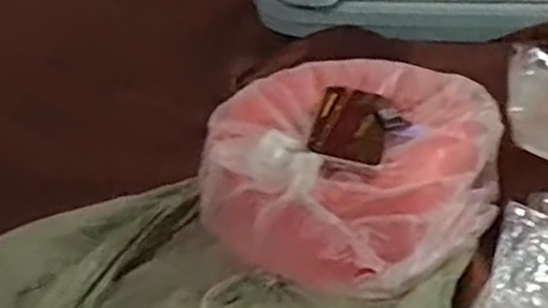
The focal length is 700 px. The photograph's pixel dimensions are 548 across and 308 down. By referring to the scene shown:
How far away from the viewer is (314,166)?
2.083 feet

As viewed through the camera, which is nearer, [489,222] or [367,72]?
[489,222]

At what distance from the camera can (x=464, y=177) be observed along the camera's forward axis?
0.646 metres

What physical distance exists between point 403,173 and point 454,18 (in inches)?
21.11

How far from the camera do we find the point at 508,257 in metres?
0.607

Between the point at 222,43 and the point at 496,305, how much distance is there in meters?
1.171

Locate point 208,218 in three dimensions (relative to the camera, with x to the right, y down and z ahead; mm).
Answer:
(-67, 67, 719)

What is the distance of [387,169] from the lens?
649 millimetres

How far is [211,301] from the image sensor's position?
2.198ft

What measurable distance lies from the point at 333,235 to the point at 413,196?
0.090 metres

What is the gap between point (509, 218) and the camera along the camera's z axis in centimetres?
62.4

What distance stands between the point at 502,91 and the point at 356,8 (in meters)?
0.291

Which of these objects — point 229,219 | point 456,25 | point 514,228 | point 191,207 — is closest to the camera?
point 514,228

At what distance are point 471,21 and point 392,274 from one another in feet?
2.022

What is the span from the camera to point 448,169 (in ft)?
2.145

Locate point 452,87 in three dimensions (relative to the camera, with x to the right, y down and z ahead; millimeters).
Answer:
(190, -71, 736)

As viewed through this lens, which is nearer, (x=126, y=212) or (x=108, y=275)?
(x=108, y=275)

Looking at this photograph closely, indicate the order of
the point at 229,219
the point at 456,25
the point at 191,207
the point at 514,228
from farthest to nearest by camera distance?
the point at 456,25
the point at 191,207
the point at 229,219
the point at 514,228

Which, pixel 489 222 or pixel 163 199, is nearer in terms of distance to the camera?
pixel 489 222

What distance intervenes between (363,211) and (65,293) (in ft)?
1.020

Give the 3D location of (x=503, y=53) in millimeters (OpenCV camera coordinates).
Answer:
(330, -144, 992)

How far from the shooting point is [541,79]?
965 mm

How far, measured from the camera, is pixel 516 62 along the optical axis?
985 millimetres
